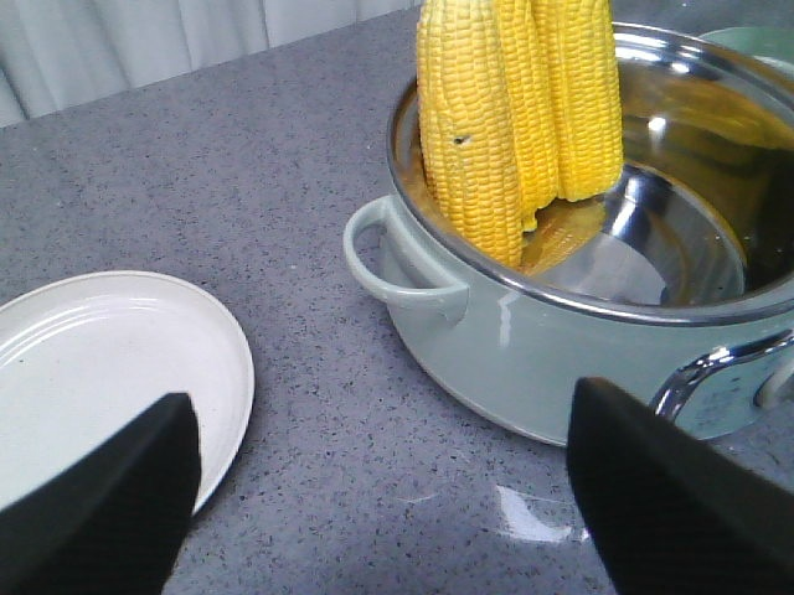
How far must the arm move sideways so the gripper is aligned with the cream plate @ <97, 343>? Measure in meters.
That's 0.176 m left.
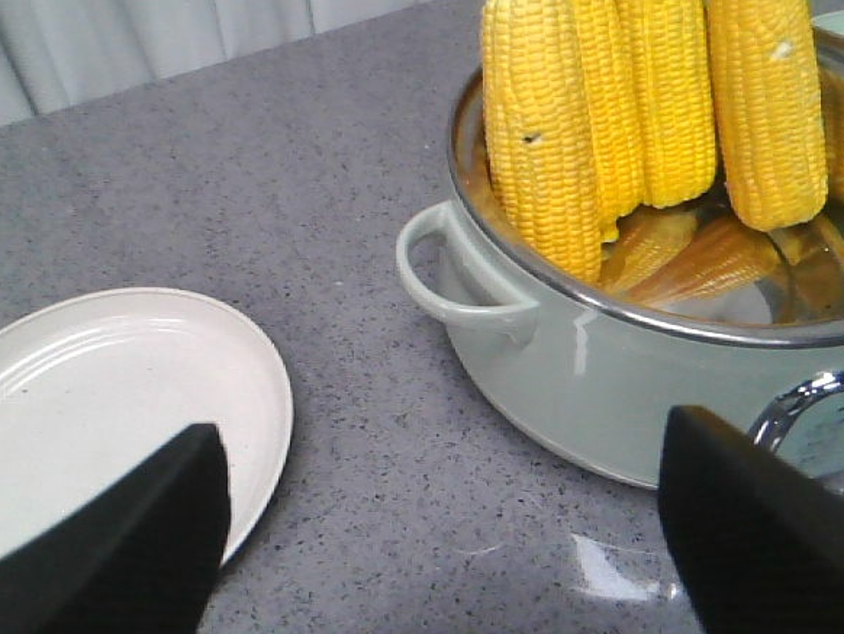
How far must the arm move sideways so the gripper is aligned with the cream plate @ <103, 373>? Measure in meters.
That's 0.182 m left.
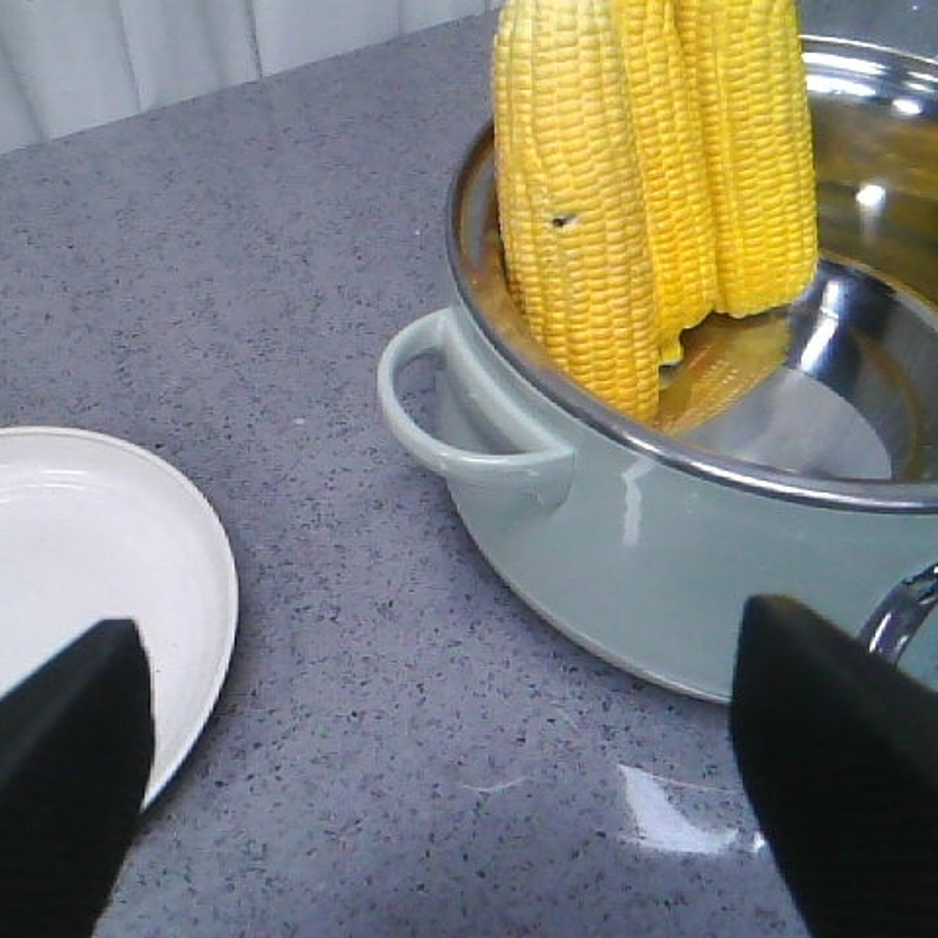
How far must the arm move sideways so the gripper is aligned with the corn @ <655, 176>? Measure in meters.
That's 0.082 m right.
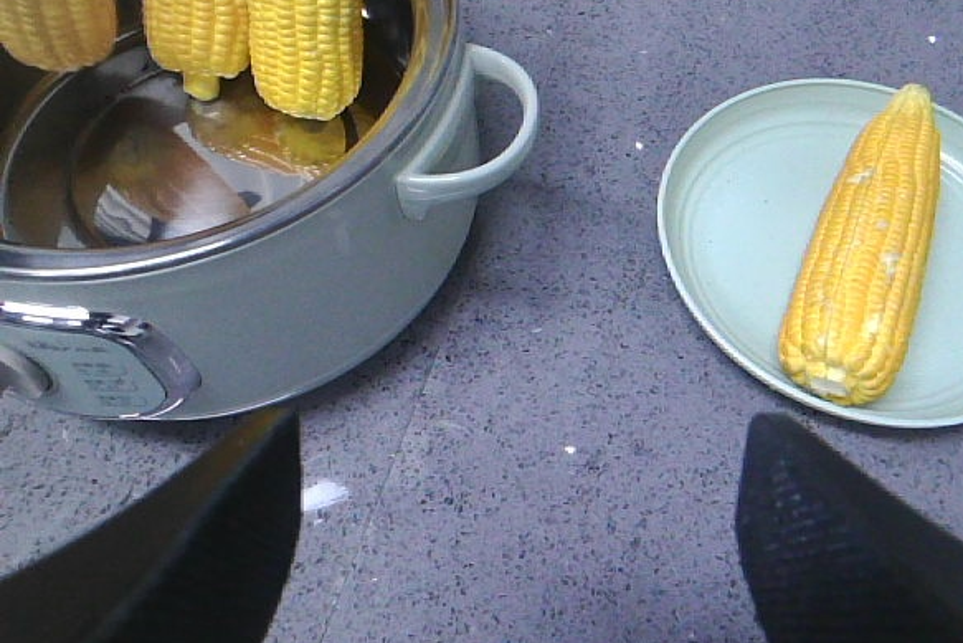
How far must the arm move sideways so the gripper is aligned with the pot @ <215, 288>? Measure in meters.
That's 0.100 m left.
